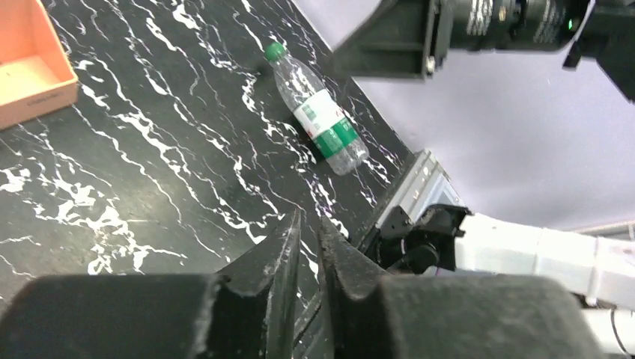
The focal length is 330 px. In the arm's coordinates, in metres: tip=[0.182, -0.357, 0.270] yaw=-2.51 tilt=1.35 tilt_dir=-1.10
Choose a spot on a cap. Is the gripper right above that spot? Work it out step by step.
Cap: at (274, 51)
Spot straight below the gripper: (168, 281)
Offset right in the picture ~ 0.082 m
Offset up in the picture ~ 0.341 m
Picture right, in the arm's axes = (cos(yaw), sin(yaw)) = (cos(-2.51), sin(-2.51)) = (-0.807, -0.590)
Picture up, in the arm's axes = (-sin(yaw), cos(yaw)) = (0.590, -0.807)
Move = offset right * picture right + offset up * picture up = 0.082 * (-0.807, -0.590) + 0.341 * (0.590, -0.807) = (0.135, -0.324) m
New position = tip + move = (0.182, -0.357) + (0.135, -0.324) = (0.317, -0.681) m
Length of the move = sqrt(0.135**2 + (-0.324)**2) = 0.351 m
Lined up (within 0.02 m)? 0.351 >= 0.02, so no
